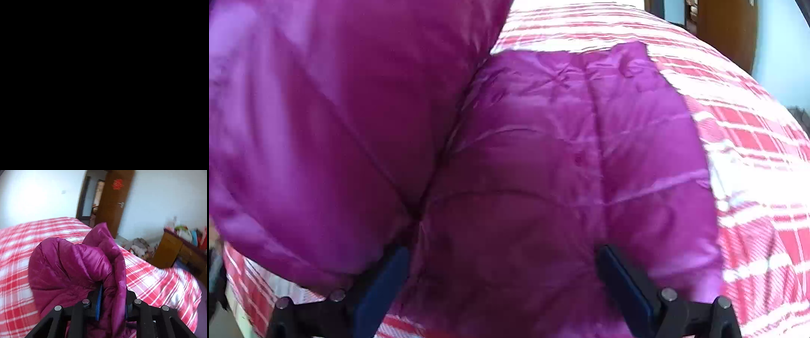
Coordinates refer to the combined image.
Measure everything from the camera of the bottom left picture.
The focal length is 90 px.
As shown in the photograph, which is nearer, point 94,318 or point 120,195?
point 94,318

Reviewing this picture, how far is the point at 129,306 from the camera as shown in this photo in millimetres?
70

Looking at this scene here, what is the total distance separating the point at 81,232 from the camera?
0.74 meters

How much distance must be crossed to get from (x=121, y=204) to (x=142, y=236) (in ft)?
3.13

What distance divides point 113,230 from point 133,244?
0.82 meters

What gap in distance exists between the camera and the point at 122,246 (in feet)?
6.61

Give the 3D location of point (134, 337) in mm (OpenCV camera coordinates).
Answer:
(66, 189, 138)

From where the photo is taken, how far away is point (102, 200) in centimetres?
243.0

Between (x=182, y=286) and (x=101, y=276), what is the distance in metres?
0.49

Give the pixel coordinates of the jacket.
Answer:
[73,264]

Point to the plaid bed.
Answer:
(11, 261)

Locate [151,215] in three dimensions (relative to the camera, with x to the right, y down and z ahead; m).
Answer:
(0.959, -0.803, 1.581)

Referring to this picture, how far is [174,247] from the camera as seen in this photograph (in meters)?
0.97

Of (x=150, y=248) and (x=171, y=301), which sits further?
(x=150, y=248)

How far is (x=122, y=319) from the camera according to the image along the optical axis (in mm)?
66

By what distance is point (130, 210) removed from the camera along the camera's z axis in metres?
1.94

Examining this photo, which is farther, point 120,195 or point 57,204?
point 120,195

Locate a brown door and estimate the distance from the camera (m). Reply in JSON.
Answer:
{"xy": [117, 200], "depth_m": 2.051}

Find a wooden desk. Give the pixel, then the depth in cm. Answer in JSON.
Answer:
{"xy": [185, 253], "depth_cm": 87.1}

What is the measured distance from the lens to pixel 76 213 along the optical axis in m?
2.17

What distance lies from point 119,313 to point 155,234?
1.92 meters
